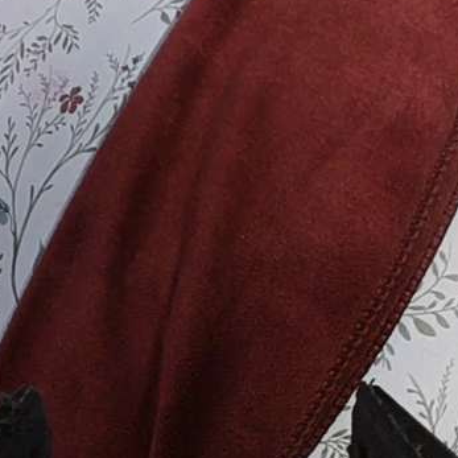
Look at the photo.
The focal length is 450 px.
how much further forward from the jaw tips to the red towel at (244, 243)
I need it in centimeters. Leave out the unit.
8.1

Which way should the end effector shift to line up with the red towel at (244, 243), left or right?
right

